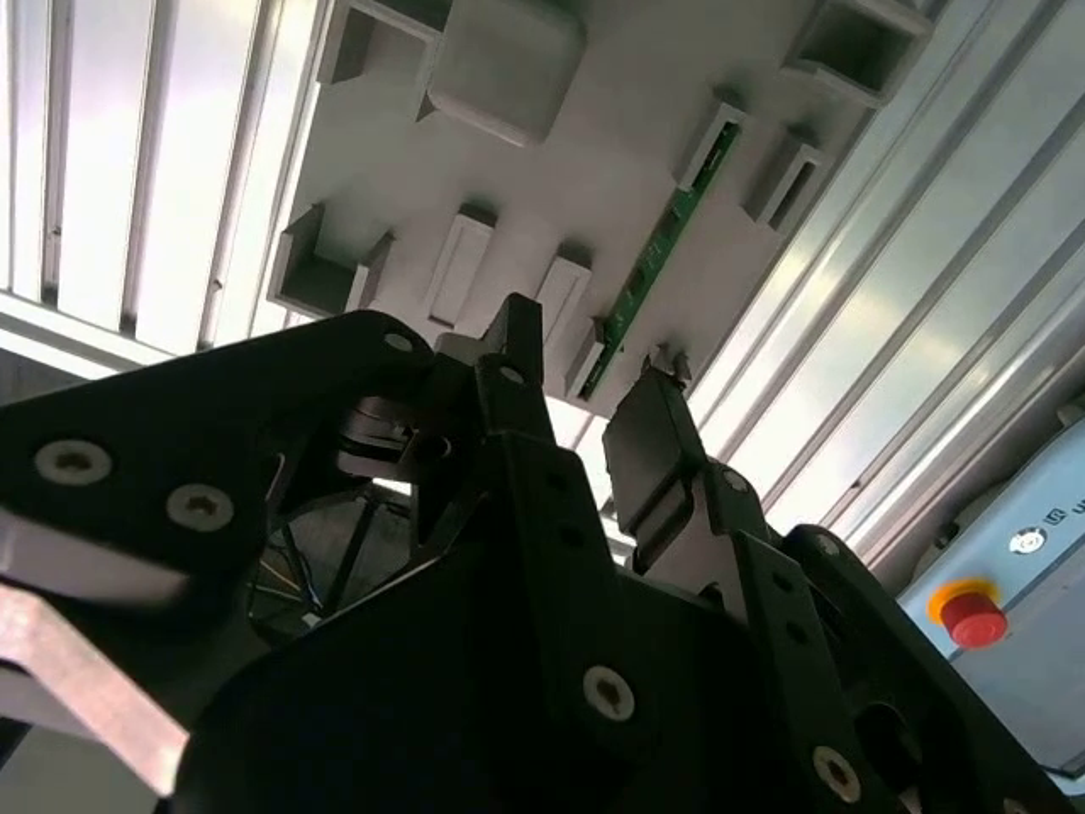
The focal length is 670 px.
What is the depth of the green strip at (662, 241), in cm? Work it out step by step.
Real size ≈ 12.6 cm
Opposite edges: (585, 381), (729, 122)
Apparent size = √((729 - 585)² + (381 - 122)²) = 296 px
Depth = focal length · real size / apparent size = 670 · 12.6 / 296 = 28.5 cm
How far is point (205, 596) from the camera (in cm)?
6.5
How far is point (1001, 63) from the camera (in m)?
0.264
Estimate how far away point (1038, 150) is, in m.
0.280
